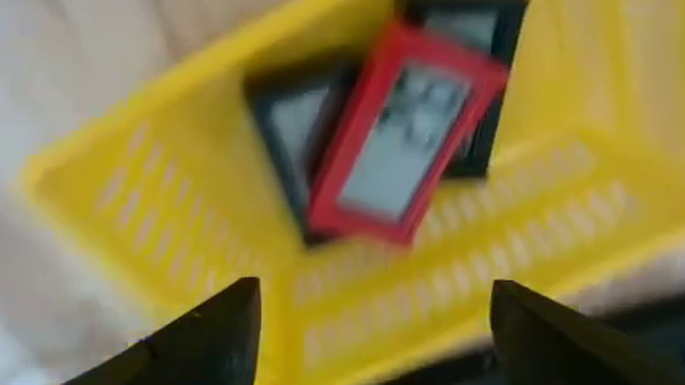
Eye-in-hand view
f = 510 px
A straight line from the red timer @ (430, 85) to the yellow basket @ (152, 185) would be 8 cm long.
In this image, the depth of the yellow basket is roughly 15 cm.
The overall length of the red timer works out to 6 cm.
